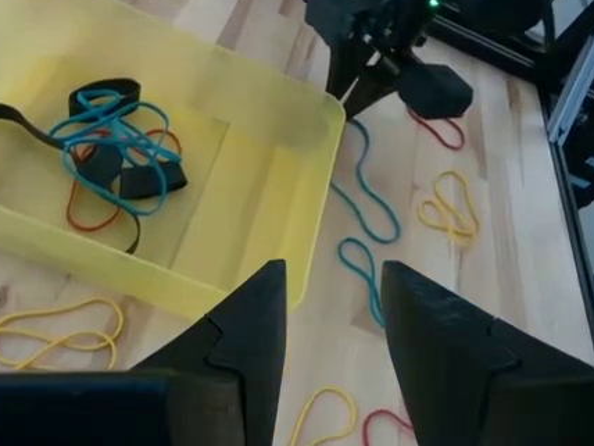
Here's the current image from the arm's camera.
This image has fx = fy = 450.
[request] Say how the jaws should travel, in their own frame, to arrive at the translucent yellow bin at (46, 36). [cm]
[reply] Measured from the fingertips in the gripper frame, the translucent yellow bin lies 20.7 cm to the left, 5.7 cm up and 27.6 cm forward.
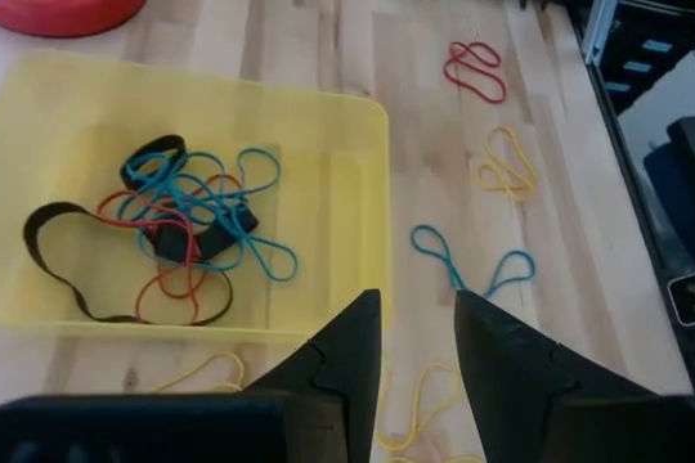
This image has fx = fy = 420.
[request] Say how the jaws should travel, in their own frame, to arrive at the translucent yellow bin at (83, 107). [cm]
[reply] Measured from the fingertips in the gripper frame, the translucent yellow bin lies 24.2 cm to the left, 4.0 cm up and 23.6 cm forward.
